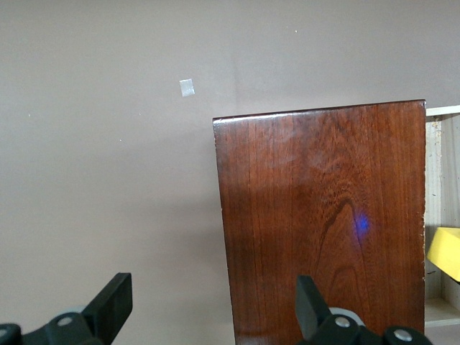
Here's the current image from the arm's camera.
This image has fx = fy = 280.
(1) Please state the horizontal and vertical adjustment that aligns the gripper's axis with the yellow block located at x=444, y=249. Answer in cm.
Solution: It's 31.8 cm right and 6.6 cm down.
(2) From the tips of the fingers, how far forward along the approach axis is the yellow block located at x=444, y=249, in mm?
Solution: 232 mm more.
